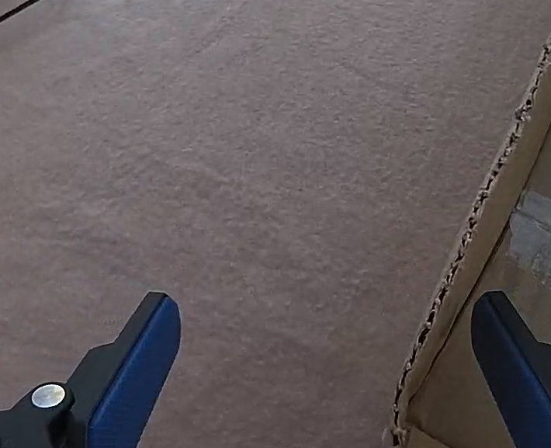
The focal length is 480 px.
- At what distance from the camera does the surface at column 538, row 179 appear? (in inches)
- 5.9 inches
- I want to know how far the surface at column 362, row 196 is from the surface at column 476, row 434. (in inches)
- 3.5 inches
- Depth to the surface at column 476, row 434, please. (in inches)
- 4.8 inches
